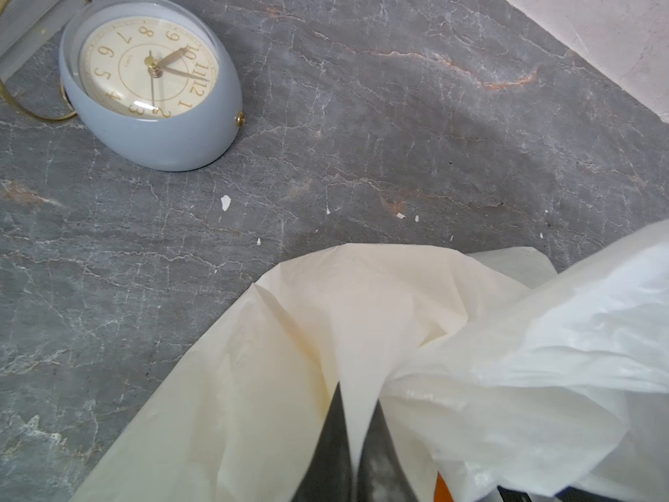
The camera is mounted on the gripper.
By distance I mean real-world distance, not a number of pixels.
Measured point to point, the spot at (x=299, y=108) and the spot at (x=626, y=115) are 364 mm apart.
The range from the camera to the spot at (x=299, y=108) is 219 mm.
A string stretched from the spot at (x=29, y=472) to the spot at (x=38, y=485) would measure 8 mm.
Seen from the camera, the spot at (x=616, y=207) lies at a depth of 263 mm.
